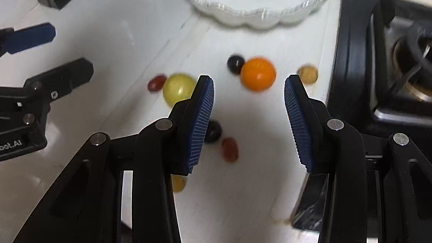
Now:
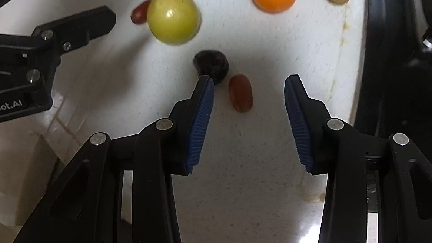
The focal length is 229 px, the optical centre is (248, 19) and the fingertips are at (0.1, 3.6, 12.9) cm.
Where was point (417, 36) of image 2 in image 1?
[369, 109]
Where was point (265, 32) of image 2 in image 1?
[250, 105]
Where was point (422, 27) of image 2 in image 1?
[373, 103]
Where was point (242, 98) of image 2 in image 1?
[231, 152]
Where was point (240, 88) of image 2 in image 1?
[230, 145]
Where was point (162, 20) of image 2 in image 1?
[174, 96]
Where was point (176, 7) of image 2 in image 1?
[185, 87]
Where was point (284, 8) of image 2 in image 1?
[264, 89]
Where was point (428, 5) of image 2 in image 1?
[379, 84]
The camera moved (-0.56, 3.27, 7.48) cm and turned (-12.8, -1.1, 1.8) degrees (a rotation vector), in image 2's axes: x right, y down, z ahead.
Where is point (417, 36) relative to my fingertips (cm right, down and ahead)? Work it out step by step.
Match in image 1: (369, 109)
Lens distortion: too large to triangulate
Depth by eye ≈ 17.7 cm
Right of the camera ≈ 16.4 cm
Down from the camera ≈ 1.6 cm
From the fingertips = (right, down, depth) - fingertips = (16.4, 1.6, 17.7) - (0.1, 3.6, 12.9) = (16.3, -2.0, 4.8) cm
Between the fingers? no
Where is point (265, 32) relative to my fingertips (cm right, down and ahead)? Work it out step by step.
Match in image 1: (250, 105)
Lens distortion: too large to triangulate
Depth by eye ≈ 20.7 cm
Right of the camera = (x - centre x) * depth / focal length = (265 - 248) * 20.7 / 229 = 1.5 cm
Down from the camera = (y - centre y) * depth / focal length = (32 - 19) * 20.7 / 229 = 1.2 cm
From the fingertips = (right, down, depth) - fingertips = (1.5, 1.2, 20.7) - (0.1, 3.6, 12.9) = (1.4, -2.4, 7.8) cm
Between the fingers? no
